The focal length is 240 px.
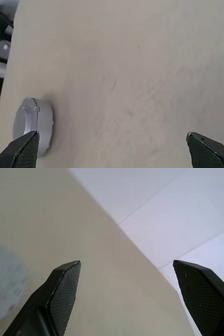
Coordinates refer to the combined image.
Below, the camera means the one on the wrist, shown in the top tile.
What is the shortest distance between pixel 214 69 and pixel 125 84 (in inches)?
3.25

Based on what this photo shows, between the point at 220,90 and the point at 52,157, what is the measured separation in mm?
224

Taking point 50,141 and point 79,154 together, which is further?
point 50,141

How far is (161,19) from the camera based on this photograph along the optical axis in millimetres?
203

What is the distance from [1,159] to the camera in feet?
0.240

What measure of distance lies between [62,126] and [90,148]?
0.227 ft

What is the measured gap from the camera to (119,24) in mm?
247

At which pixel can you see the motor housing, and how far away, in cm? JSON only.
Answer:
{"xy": [33, 126], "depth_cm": 31.3}

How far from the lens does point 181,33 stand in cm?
18.5

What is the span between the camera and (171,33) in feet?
0.627

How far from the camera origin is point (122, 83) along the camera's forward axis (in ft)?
0.737

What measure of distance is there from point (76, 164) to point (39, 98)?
0.499 feet

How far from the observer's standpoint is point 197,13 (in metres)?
0.177

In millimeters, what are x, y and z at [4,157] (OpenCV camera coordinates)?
(-36, 25, 75)

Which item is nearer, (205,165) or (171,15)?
(205,165)

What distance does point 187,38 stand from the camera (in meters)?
0.179

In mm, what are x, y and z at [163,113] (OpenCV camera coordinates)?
(39, 22, 183)
